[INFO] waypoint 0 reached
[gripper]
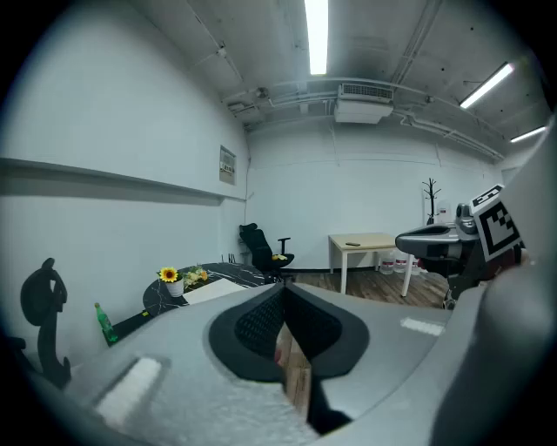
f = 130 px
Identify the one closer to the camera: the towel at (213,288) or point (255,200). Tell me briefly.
the towel at (213,288)
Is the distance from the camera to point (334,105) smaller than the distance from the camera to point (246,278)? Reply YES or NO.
NO
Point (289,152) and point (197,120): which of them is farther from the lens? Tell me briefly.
Point (289,152) is farther.
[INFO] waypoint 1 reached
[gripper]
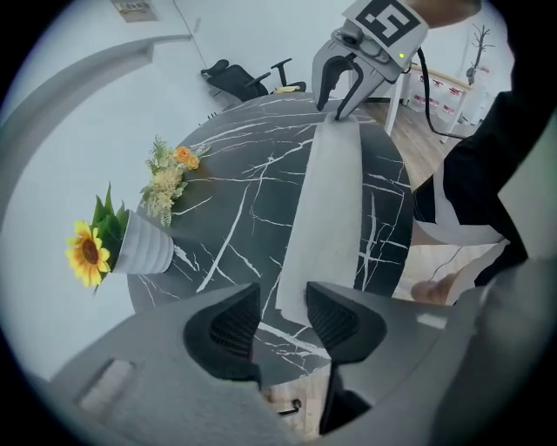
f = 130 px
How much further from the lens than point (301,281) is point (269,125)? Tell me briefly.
0.13 m farther.
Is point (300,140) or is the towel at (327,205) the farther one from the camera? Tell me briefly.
Point (300,140) is further away.
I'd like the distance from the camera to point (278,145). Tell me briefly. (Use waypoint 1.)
Roughly 0.23 m from the viewpoint.
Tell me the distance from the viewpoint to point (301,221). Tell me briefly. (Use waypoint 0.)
The camera is 2.36 m from point (301,221).
